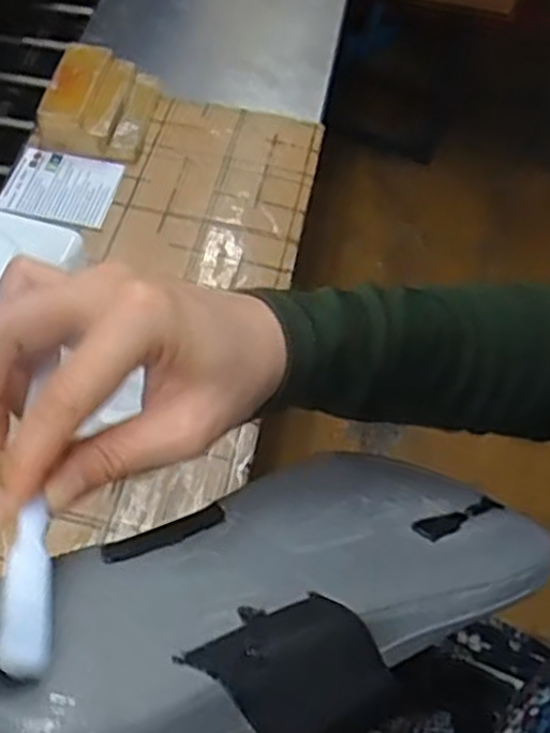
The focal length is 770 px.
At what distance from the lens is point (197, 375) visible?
0.845ft

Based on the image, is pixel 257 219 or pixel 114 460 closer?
pixel 114 460

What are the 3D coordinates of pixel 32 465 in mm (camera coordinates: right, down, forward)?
(-74, 31, 227)

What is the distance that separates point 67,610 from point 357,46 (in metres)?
1.820

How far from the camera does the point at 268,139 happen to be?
2.160 ft

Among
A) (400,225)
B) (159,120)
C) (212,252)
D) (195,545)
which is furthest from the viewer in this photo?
(400,225)

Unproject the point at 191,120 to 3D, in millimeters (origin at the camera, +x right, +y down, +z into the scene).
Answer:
(-75, -210, 666)

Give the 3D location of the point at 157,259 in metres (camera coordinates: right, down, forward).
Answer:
(-0.089, -0.078, 0.566)

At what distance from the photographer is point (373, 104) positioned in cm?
188.5

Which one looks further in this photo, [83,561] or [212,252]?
[212,252]

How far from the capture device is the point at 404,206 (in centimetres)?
189.8

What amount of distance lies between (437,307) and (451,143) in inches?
68.39

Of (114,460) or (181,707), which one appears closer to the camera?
(181,707)

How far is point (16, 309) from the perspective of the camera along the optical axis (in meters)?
0.233

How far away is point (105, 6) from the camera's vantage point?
0.766 meters

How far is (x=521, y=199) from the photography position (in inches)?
82.45

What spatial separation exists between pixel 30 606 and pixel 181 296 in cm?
11.0

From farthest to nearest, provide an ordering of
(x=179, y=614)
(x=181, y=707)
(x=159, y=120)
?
(x=159, y=120) → (x=179, y=614) → (x=181, y=707)

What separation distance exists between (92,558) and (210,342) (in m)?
0.085

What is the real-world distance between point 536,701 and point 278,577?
3.63 inches

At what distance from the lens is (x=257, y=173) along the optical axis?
63.3 cm

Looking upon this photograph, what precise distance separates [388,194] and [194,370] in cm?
169.7

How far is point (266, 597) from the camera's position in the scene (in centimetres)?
26.5
